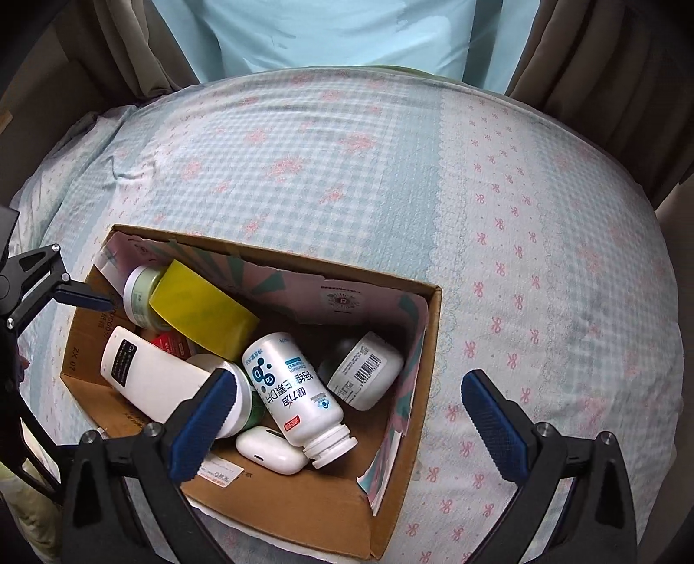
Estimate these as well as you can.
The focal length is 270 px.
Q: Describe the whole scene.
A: A cardboard box full of small items, including white bottles, a yellow roll and a small white rounded case, sits on a pale cloth with blue checks and pink patterns. Black gripper jaws with dark blue pads reach in from the bottom, and part of another black device shows at the left. Dark curtains and a light blue sheet of fabric are at the back.
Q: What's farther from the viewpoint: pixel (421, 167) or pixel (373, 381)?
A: pixel (421, 167)
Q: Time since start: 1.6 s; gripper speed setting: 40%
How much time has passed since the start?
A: 1.6 s have passed since the start.
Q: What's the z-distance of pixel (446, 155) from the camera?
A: roughly 0.310 meters
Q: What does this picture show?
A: An open cardboard box holding bottles, a roll of yellow tape and other small items sits on a patterned cloth, with black and blue gripper jaws in the foreground.
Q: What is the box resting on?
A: A patterned bedspread or cloth
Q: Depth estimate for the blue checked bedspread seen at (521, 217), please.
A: roughly 0.267 meters
